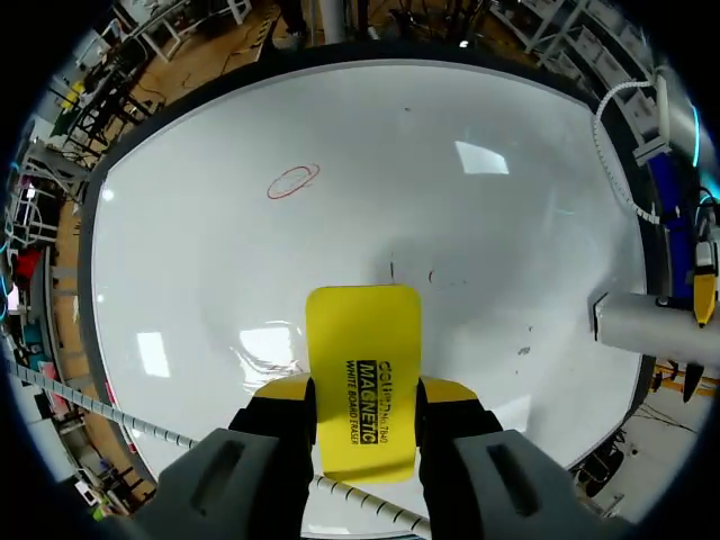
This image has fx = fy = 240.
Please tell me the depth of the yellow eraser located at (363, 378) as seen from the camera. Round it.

9 centimetres

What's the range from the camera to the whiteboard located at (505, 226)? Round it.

18 centimetres

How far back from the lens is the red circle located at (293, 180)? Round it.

18 centimetres

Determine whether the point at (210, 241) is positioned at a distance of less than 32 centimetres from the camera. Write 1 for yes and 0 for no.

1

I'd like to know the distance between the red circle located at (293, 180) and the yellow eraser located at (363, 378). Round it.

16 centimetres

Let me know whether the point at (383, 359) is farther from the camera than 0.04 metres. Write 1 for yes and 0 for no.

1

